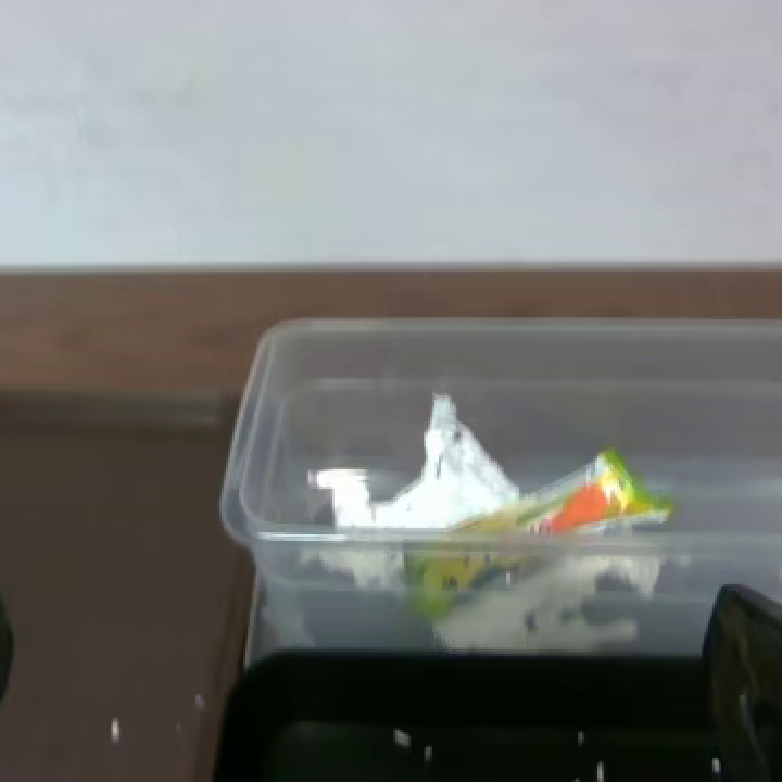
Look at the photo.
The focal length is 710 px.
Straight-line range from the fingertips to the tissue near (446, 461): twenty-seven centimetres.
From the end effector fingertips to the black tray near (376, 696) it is twenty centimetres.
